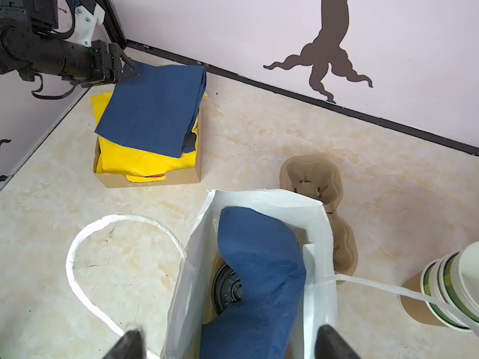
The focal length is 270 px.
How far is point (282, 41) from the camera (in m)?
0.604
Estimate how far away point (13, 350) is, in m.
0.449
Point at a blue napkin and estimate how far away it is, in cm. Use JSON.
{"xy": [147, 120], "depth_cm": 57.1}
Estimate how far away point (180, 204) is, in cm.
54.4
